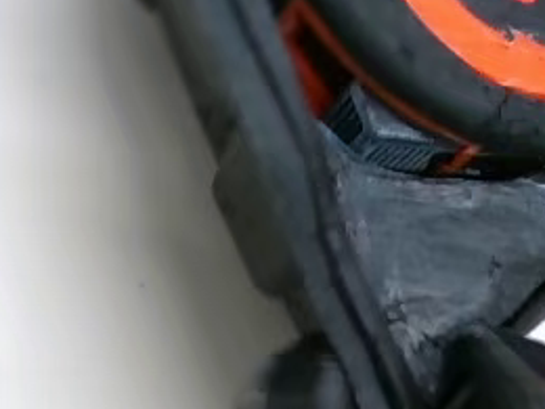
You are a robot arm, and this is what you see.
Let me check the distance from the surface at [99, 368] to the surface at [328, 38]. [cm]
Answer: around 6 cm
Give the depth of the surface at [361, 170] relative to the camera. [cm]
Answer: around 11 cm
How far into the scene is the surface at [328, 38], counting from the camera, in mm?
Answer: around 108 mm
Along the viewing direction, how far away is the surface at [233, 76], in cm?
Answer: around 10 cm
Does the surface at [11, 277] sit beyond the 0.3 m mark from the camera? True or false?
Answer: false
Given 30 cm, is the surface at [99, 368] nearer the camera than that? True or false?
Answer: true
